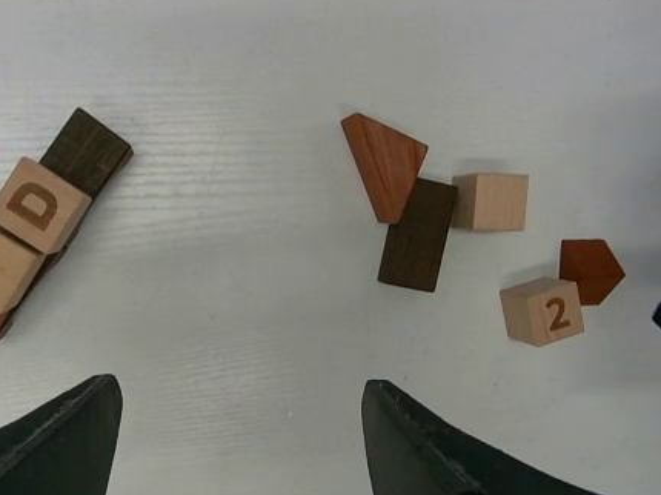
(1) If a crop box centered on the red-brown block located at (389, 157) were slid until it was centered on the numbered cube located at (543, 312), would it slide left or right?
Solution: right
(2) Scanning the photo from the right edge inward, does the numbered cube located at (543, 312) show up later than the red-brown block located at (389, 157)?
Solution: no
